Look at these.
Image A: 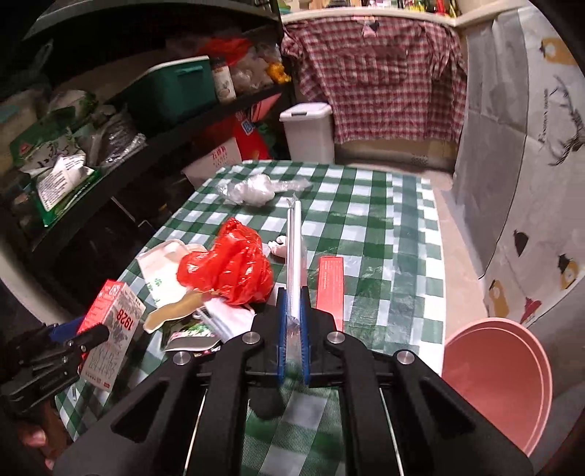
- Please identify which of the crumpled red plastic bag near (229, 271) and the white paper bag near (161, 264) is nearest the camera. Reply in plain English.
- The crumpled red plastic bag is closer to the camera.
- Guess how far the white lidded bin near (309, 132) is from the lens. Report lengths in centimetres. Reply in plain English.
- About 84 centimetres.
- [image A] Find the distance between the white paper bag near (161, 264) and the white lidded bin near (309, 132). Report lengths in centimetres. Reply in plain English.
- It's about 79 centimetres.
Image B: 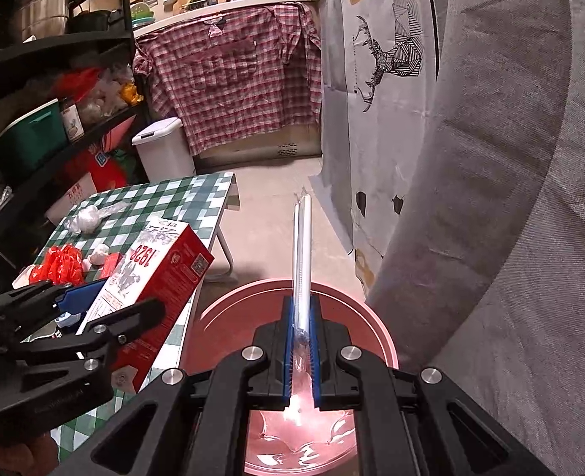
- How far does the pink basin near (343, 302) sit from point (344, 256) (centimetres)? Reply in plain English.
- Best guess: 44 centimetres.
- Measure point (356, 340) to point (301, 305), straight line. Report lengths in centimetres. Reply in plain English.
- About 24 centimetres.
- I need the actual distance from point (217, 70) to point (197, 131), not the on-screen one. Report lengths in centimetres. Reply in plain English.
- Around 29 centimetres, point to point.
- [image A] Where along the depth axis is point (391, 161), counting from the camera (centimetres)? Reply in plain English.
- Maybe 106 centimetres.
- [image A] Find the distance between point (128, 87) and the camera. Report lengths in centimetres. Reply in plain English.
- The depth is 33 centimetres.
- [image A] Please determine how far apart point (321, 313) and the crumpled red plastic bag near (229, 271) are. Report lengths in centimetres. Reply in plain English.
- Around 12 centimetres.
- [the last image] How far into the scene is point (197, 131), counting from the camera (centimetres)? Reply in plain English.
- Looks like 104 centimetres.
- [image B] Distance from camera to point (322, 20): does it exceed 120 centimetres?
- No.
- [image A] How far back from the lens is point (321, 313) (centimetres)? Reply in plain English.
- It's roughly 10 centimetres from the lens.
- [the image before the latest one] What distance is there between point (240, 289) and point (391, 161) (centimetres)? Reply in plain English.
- Straight line: 113 centimetres.
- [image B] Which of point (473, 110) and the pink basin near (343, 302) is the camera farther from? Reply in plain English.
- The pink basin near (343, 302), by depth.
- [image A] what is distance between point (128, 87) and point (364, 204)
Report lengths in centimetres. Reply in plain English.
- Around 60 centimetres.
